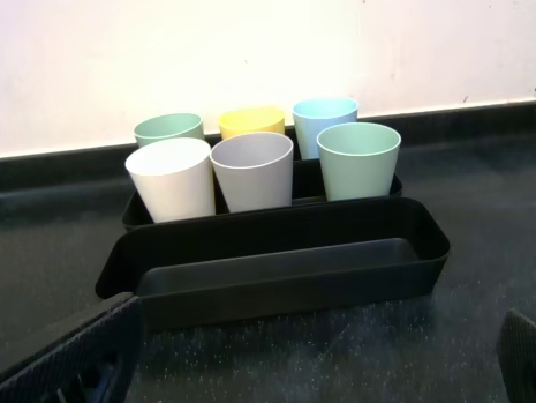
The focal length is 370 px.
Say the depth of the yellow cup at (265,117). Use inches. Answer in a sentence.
The yellow cup at (265,117) appears at a camera distance of 16.5 in.
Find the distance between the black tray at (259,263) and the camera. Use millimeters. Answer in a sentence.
The range from the camera to the black tray at (259,263) is 338 mm.
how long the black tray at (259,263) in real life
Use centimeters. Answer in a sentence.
Taking its longest dimension, the black tray at (259,263) measures about 26.4 cm.
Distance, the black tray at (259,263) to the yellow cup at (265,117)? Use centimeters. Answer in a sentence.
From the black tray at (259,263) to the yellow cup at (265,117) it is 17.2 cm.
